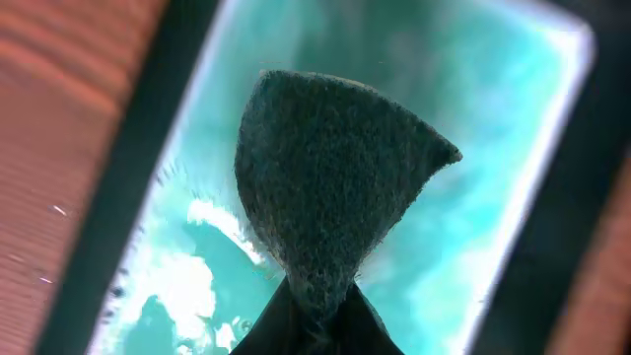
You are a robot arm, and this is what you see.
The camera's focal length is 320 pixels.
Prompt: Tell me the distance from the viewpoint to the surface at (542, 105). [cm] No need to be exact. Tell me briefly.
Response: 16cm or so.

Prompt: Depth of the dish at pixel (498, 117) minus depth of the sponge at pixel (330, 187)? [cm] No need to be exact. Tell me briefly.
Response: Something like 8cm.

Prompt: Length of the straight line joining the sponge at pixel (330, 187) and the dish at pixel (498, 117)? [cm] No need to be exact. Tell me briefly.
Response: ~12cm

